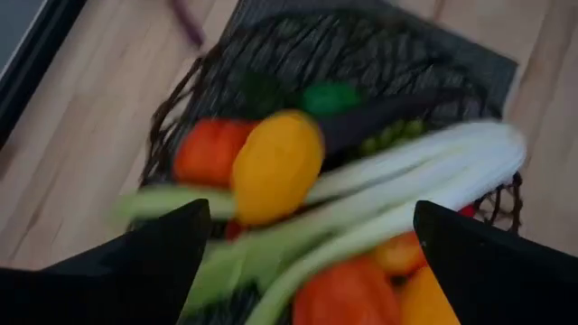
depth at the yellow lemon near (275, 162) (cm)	18.5
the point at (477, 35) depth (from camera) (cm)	37.7
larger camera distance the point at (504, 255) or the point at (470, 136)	point at (470, 136)
